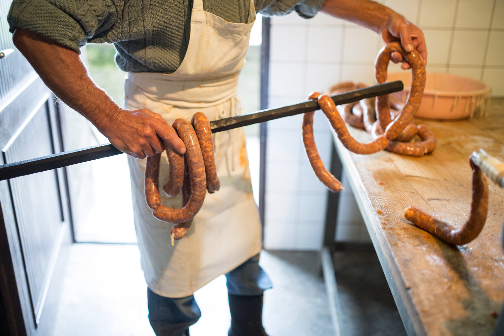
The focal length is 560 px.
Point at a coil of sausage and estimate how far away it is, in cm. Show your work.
Pixel: (194, 179)
Opposite edges: (168, 222), (190, 125)
Span in the image = √((190 - 168)² + (222 - 125)²) = 99 px
Physical span ≈ 19.5 cm
Distance = focal length · physical span / span in the image = 560 · 19.5 / 99 = 110.3 cm
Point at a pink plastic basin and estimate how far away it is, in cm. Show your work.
Pixel: (446, 95)
Opposite edges: (387, 80), (488, 101)
Span in the image = √((488 - 387)² + (101 - 80)²) = 103 px
Physical span ≈ 28.0 cm
Distance = focal length · physical span / span in the image = 560 · 28.0 / 103 = 152.2 cm
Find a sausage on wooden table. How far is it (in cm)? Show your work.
Pixel: (468, 225)
Opposite edges: (428, 231), (487, 196)
Span in the image = √((487 - 428)² + (231 - 196)²) = 69 px
Physical span ≈ 11.5 cm
Distance = focal length · physical span / span in the image = 560 · 11.5 / 69 = 93.3 cm
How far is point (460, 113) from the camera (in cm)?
151.4
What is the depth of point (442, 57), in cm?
172.5
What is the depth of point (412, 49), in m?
1.23
